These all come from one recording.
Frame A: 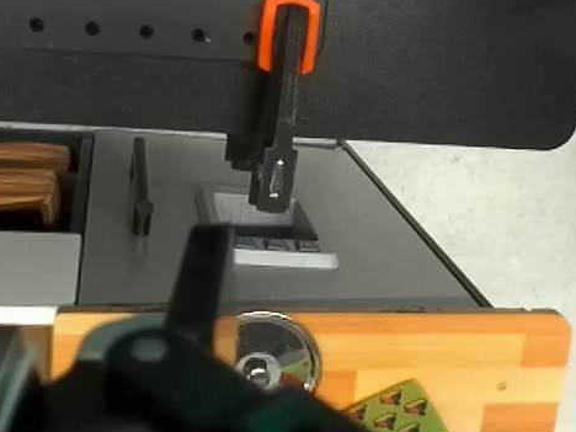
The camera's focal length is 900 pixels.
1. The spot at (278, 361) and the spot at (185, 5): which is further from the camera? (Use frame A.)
spot at (278, 361)
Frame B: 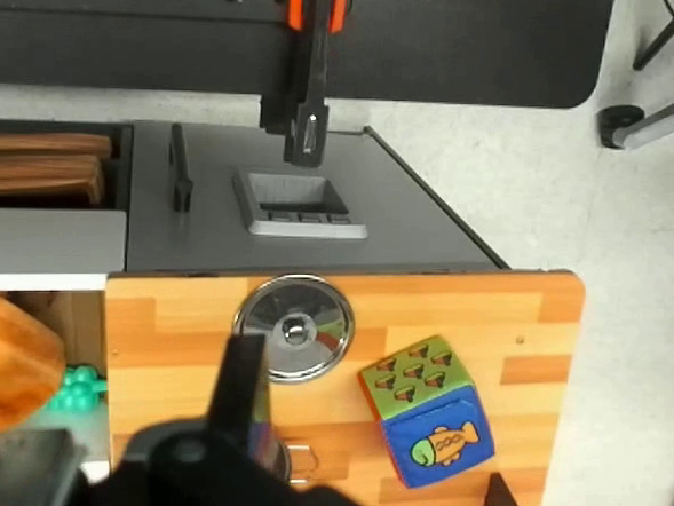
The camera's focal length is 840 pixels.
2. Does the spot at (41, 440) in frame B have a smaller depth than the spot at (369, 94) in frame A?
yes
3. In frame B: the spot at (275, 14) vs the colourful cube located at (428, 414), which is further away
colourful cube located at (428, 414)
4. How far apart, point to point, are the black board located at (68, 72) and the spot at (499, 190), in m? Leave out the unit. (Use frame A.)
0.946
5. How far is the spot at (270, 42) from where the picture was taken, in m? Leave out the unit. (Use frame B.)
0.447
